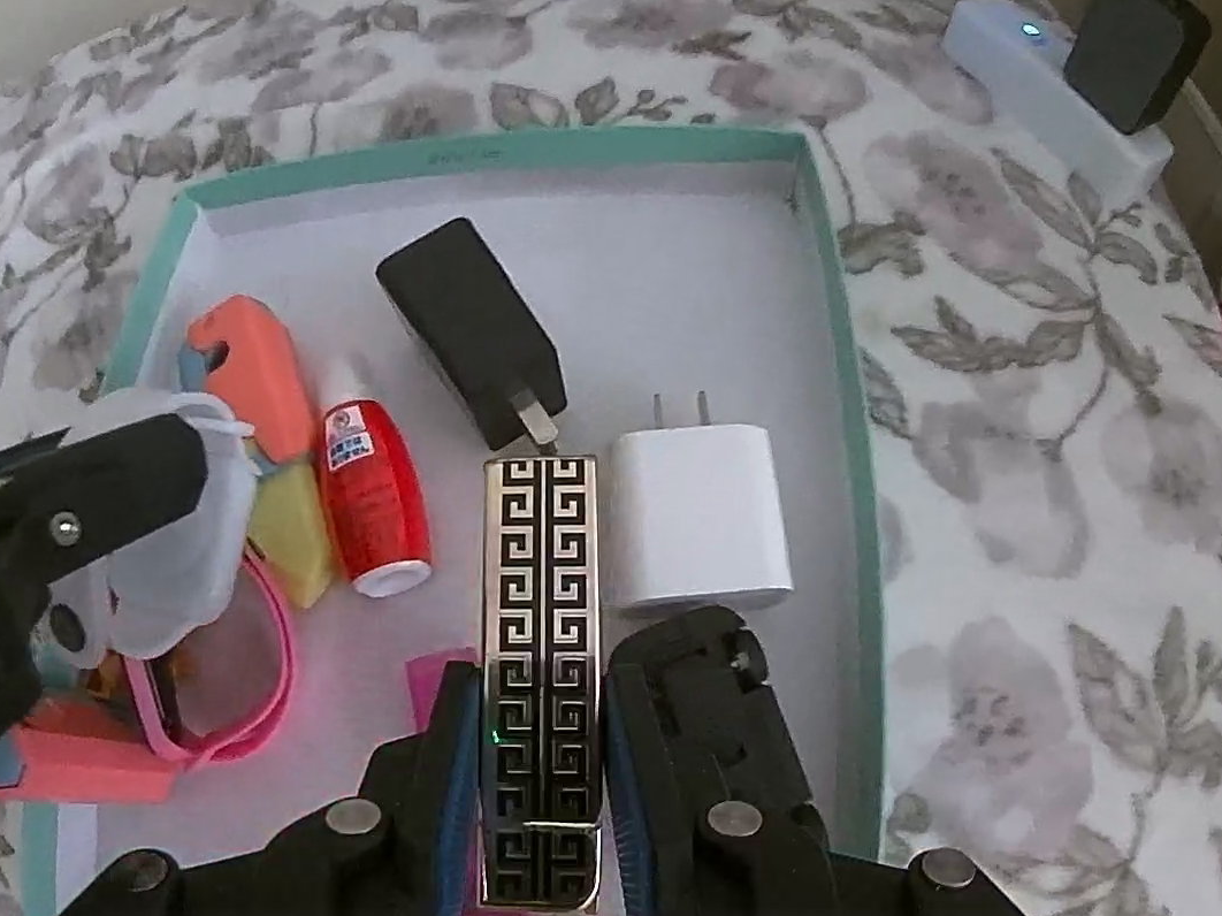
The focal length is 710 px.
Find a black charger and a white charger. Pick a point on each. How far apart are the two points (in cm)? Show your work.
Black charger: at (471, 331), depth ≈ 17.6 cm
White charger: at (701, 527), depth ≈ 16.1 cm
Difference in the image plane ≈ 7.3 cm
Depth difference = 17.6 - 16.1 = 1.5 cm
Distance = √(difference in the image plane² + depth difference²) = √(7.3² + 1.5²) = 7.5 cm
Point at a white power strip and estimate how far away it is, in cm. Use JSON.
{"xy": [1051, 90], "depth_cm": 20.3}
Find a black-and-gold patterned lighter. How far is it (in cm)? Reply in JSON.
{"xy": [540, 677], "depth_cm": 11.3}
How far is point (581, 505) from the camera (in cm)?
12.3
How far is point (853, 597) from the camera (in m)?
0.168
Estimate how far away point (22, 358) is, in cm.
26.4
